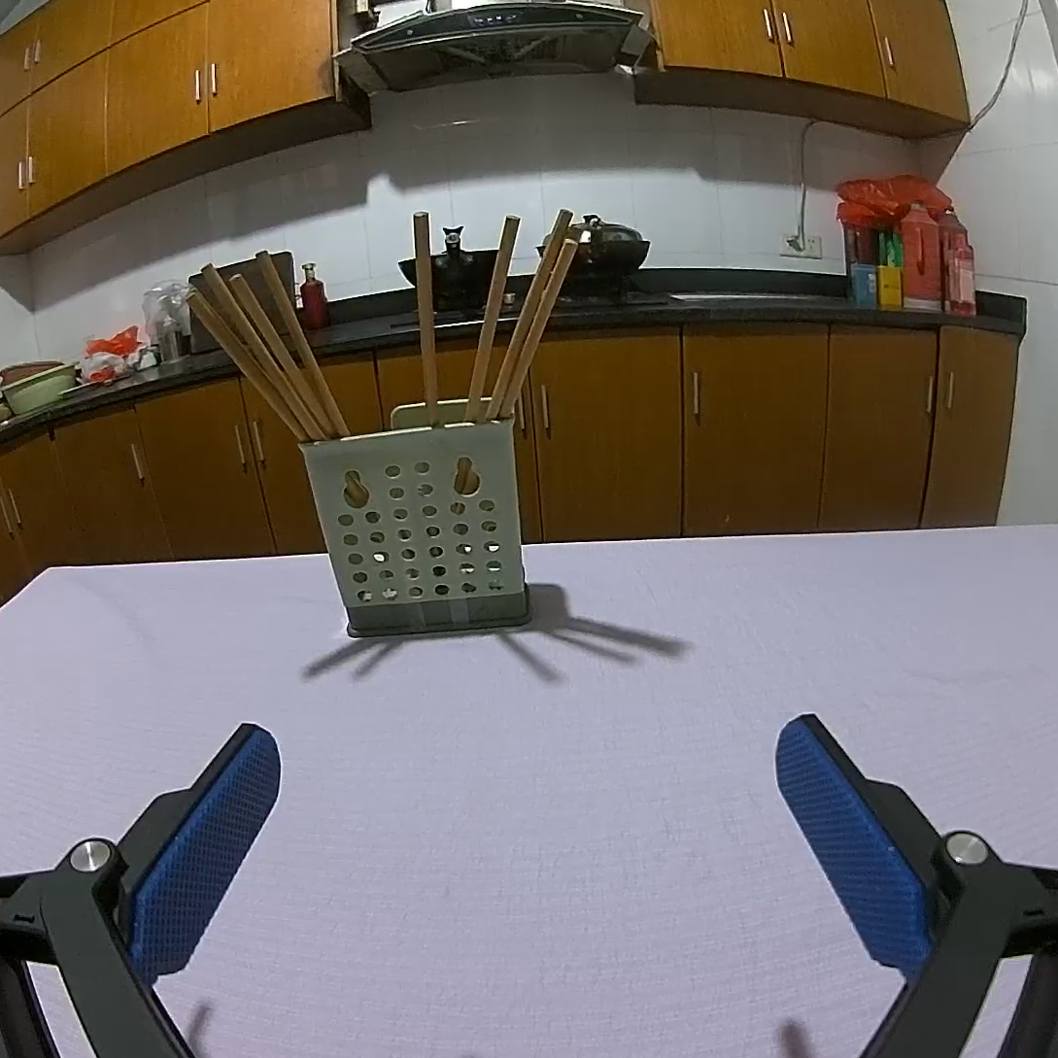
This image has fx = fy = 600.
Prompt: If the wooden chopstick located at (333, 406) is to end up where the thin chopstick located at (500, 385) is now, must it go left or right in the camera view?
Response: right

Prompt: In the camera view, does sliding the wooden chopstick located at (333, 406) away from the thin chopstick located at (500, 385) mean moving it left or right?
Response: left

